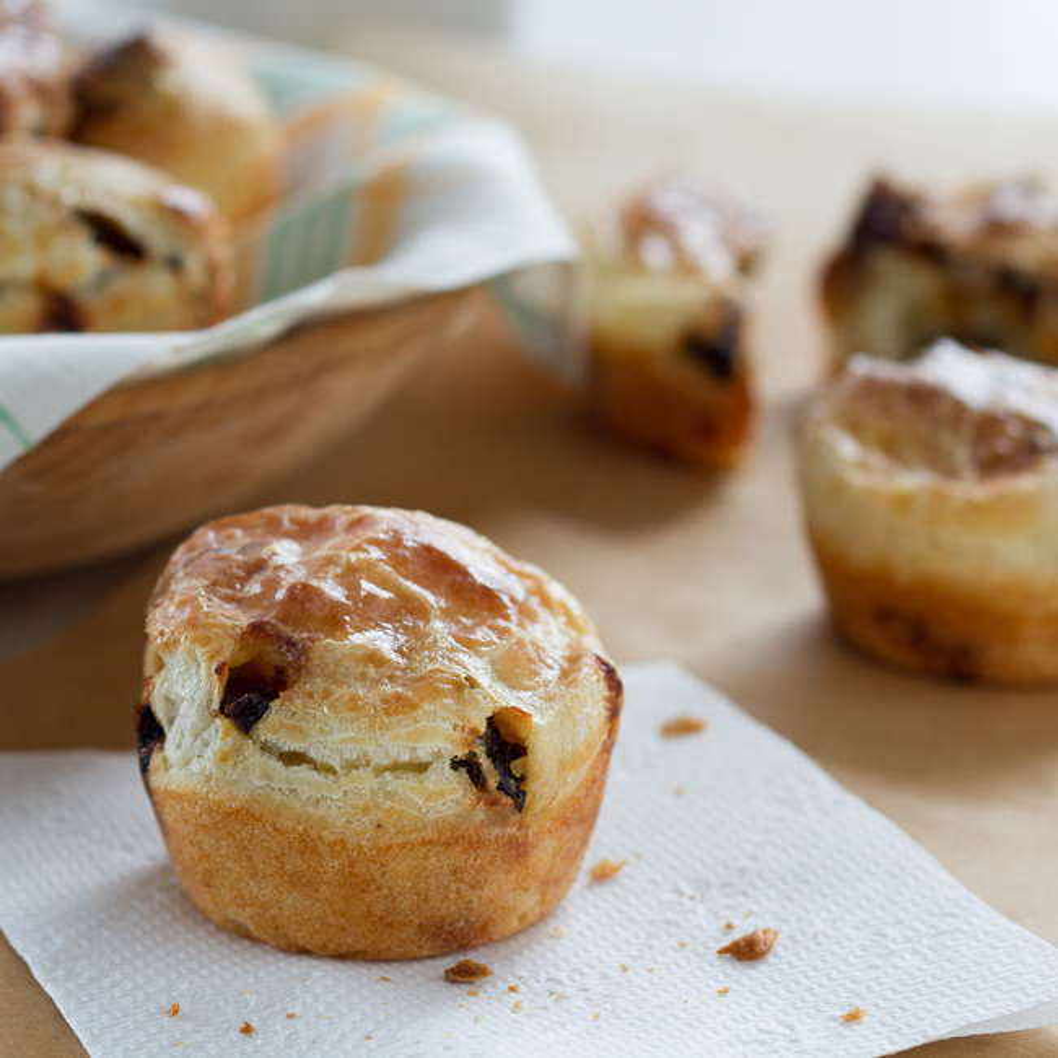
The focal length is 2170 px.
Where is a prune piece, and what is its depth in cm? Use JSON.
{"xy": [505, 762], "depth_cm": 32.1}
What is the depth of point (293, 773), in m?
0.32
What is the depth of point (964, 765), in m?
0.39
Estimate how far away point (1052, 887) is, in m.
0.35
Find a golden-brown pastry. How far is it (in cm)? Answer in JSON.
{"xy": [370, 731], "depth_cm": 31.3}
